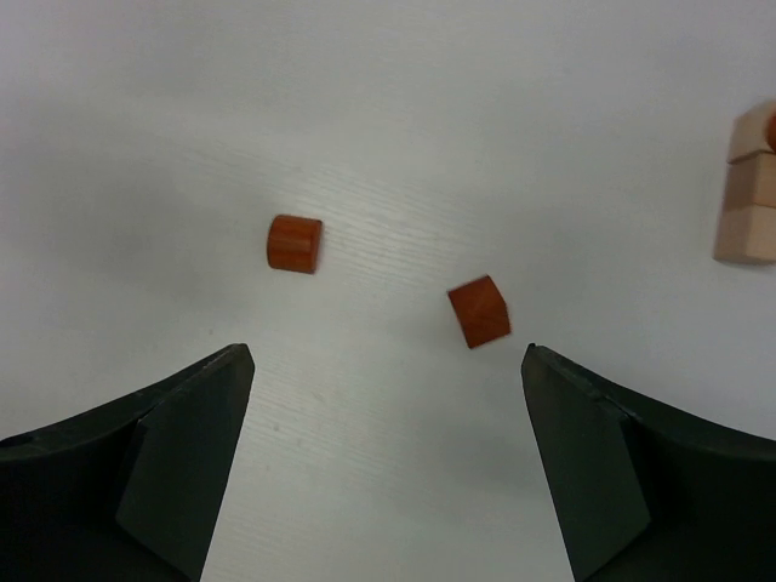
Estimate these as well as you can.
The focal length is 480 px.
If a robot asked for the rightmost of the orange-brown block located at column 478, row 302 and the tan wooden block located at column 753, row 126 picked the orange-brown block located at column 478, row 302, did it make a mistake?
Yes

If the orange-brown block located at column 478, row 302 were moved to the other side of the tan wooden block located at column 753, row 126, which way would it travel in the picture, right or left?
Right

